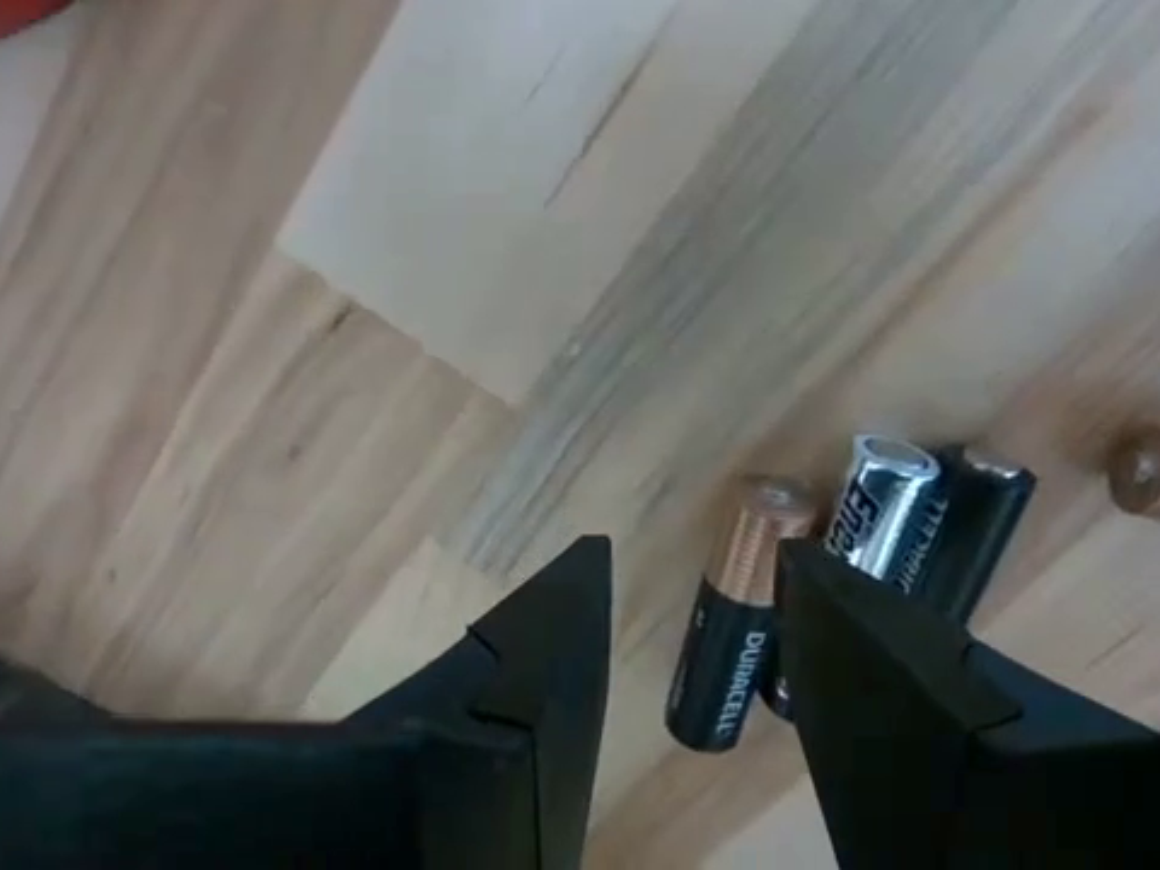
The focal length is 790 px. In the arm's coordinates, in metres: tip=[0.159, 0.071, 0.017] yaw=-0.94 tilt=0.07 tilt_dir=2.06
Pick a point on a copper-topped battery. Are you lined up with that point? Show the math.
Copper-topped battery: at (774, 506)
Spot straight below the gripper: (698, 514)
Gap right in the image ≈ 0.012 m
Gap up in the image ≈ 0.005 m
Image right, in the arm's axes = (cos(yaw), sin(yaw)) = (cos(-0.94), sin(-0.94)) = (0.590, -0.808)
Image up, in the arm's axes = (-sin(yaw), cos(yaw)) = (0.808, 0.590)
Move = gap right × image right + gap up × image up = 0.012 × (0.590, -0.808) + 0.005 × (0.808, 0.590) = (0.011, -0.007) m
Target = tip + move = (0.159, 0.071) + (0.011, -0.007) = (0.170, 0.064) m
Distance to move = √(0.011² + (-0.007)²) = 0.013 m
Lined up (within 0.02 m)? 0.013 < 0.02, so yes
